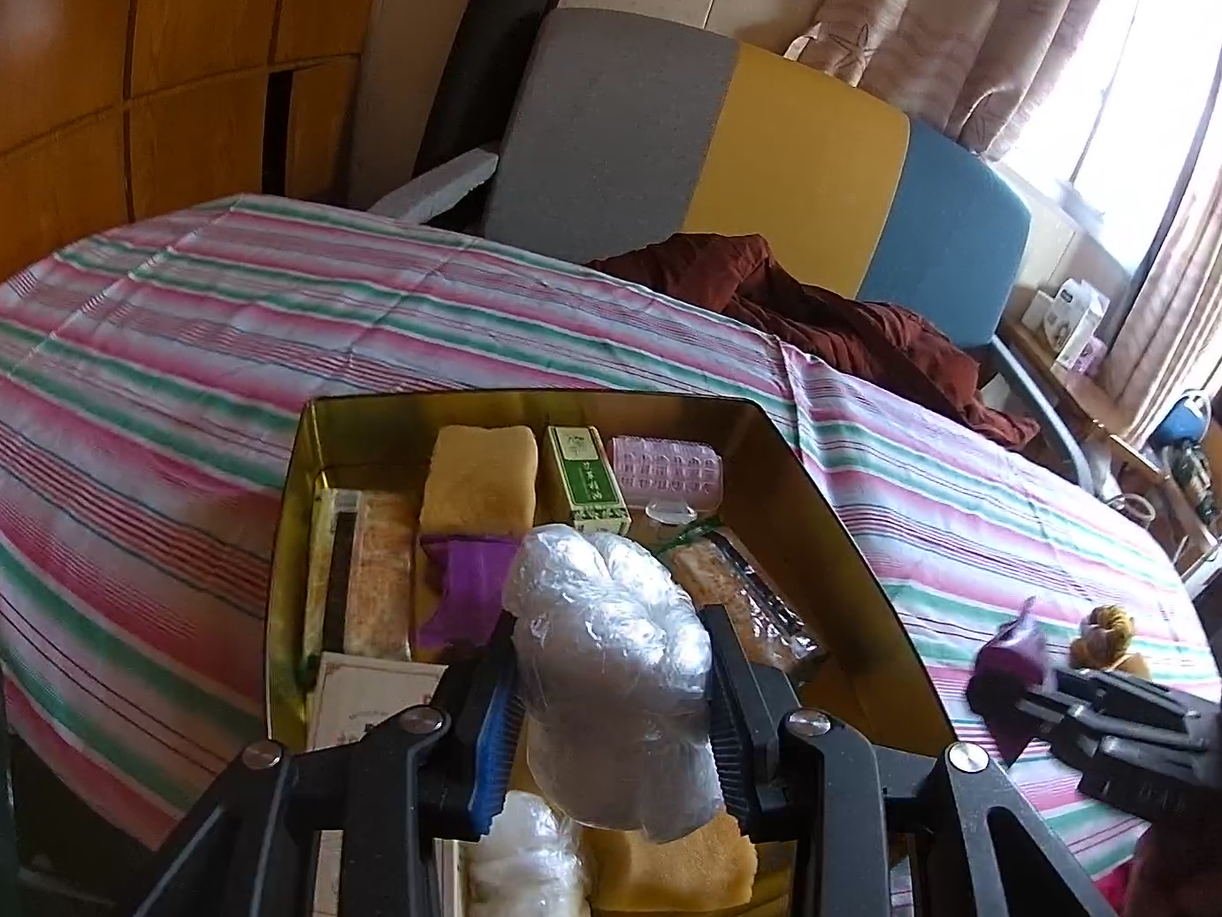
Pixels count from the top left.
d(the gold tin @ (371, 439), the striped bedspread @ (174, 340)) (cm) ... 24.4
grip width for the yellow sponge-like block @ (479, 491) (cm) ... 5.4
